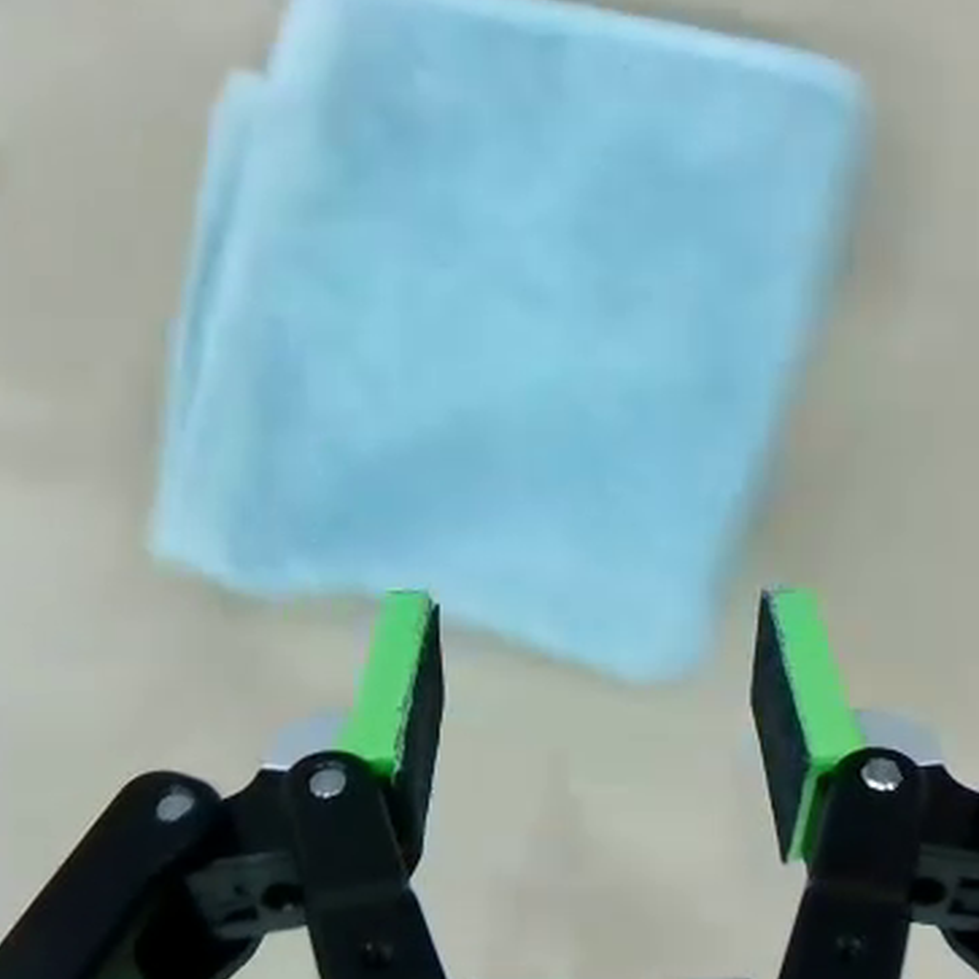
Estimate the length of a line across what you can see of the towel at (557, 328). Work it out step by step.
Physical size ≈ 18.8 cm
Opposite edges: (194, 245), (788, 382)
Apparent size = √((788 − 194)² + (382 − 245)²) = 610 px
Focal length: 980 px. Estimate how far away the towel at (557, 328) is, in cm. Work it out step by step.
Depth = focal length × physical size / apparent size = 980 × 18.8 / 610 = 30.2 cm
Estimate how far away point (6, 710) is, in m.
0.334
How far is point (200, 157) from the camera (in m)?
0.289
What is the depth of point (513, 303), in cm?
28.5
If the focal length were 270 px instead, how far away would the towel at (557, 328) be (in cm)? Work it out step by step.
Depth = focal length × physical size / apparent size = 270 × 18.8 / 610 = 8.3 cm
